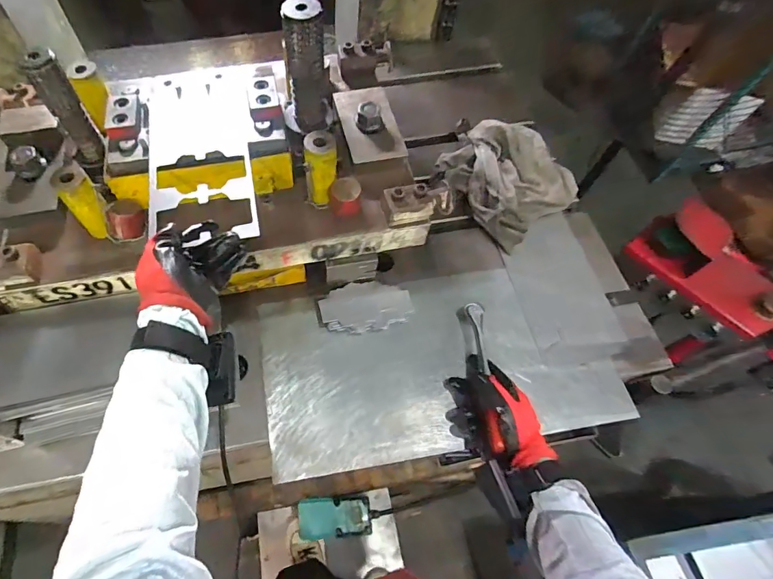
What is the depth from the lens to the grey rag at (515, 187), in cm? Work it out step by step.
Opposite edges: (470, 128), (541, 218)
Actual size across the view ~ 19.7 cm
Size in the image = sqrt((541 - 470)**2 + (218 - 128)**2) = 115 px
Focal length ~ 440 px
Depth = focal length * actual size / size in the image = 440 * 19.7 / 115 = 75.4 cm
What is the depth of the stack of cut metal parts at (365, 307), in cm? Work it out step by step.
Opposite edges: (317, 314), (411, 299)
Actual size across the view ~ 14.2 cm
Size in the image = sqrt((411 - 317)**2 + (314 - 299)**2) = 95 px
Depth = focal length * actual size / size in the image = 440 * 14.2 / 95 = 65.8 cm
